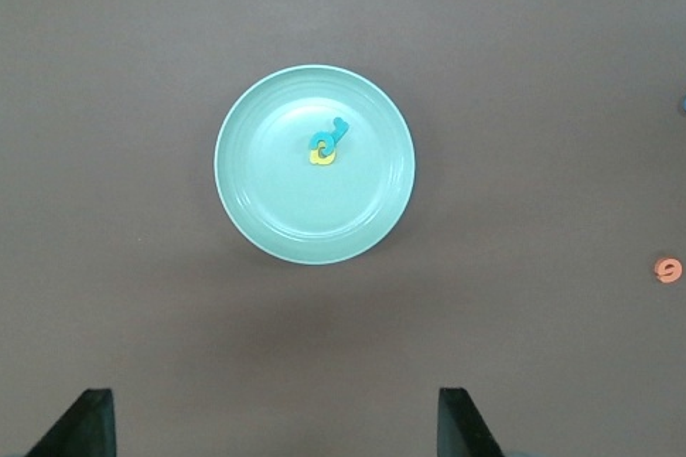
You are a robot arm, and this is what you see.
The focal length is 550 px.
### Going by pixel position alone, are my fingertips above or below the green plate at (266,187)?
The fingertips appear below the green plate at (266,187) in the shot.

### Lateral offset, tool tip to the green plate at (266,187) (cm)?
That's 3.7 centimetres left.

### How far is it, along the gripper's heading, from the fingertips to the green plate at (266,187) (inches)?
Estimated 15.7 inches.

